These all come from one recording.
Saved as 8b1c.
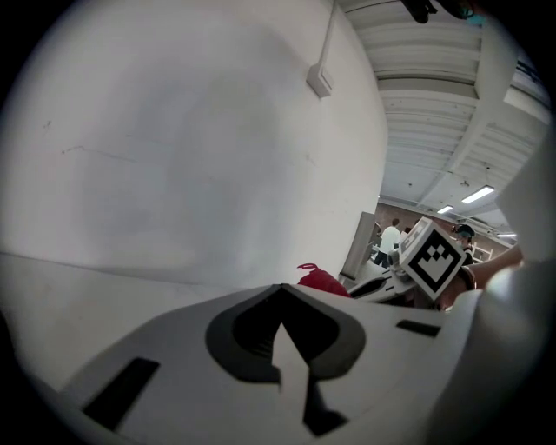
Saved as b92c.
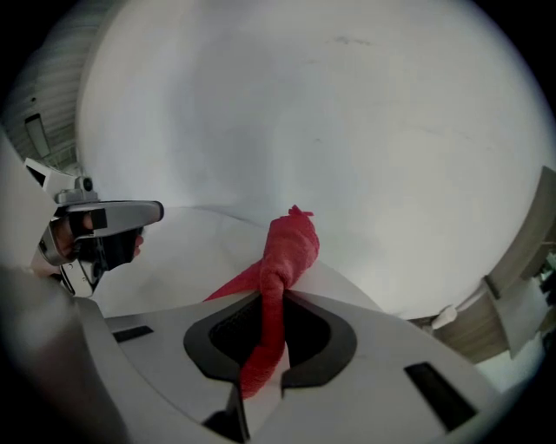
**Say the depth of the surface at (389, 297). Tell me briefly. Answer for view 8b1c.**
The surface at (389, 297) is at a depth of 0.124 m.

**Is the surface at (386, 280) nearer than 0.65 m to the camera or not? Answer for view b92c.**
Yes

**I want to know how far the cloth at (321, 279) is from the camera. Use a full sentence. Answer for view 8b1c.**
The cloth at (321, 279) has a depth from the camera of 0.215 m.

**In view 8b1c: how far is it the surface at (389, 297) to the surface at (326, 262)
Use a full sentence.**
The vector from the surface at (389, 297) to the surface at (326, 262) has a length of 0.621 m.

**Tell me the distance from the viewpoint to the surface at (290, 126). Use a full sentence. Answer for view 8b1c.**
The surface at (290, 126) lies at roughly 0.282 m from the camera.

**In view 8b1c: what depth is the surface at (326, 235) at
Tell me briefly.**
The surface at (326, 235) is at a depth of 0.594 m.

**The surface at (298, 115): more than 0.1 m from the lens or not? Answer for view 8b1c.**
Yes

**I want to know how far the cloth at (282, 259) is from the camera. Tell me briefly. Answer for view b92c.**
The cloth at (282, 259) is at a depth of 0.103 m.

